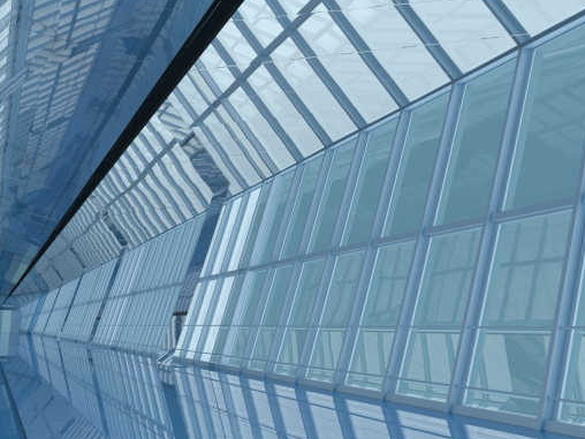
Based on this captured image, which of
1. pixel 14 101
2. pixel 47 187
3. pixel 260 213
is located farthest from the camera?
pixel 260 213

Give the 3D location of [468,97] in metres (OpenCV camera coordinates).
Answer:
(6.99, -4.91, 39.97)

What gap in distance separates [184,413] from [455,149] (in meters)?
29.4

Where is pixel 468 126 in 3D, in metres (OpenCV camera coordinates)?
(6.77, -3.69, 39.09)

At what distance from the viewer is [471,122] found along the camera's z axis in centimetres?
3924

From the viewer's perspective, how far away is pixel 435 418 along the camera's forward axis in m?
11.2

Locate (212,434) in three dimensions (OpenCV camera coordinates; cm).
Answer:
(-64, 160, 814)

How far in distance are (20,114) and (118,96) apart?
3141mm

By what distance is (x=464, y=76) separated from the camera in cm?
1473

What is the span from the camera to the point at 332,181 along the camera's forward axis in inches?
1515

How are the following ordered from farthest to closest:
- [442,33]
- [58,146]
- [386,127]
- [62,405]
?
[386,127] > [58,146] > [442,33] > [62,405]

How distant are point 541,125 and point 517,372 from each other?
1017cm

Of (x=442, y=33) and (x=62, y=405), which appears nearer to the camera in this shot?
(x=62, y=405)

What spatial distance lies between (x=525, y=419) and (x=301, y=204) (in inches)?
1126

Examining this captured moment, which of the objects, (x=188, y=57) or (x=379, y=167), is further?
(x=379, y=167)

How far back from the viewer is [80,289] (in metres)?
60.9

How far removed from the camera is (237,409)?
11014 mm

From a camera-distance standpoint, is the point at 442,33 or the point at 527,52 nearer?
the point at 442,33

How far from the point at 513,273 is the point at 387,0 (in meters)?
28.4

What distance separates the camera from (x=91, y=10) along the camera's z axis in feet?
31.3

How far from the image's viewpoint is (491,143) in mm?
39029

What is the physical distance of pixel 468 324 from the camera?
12.5m

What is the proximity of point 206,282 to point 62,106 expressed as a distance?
429 inches
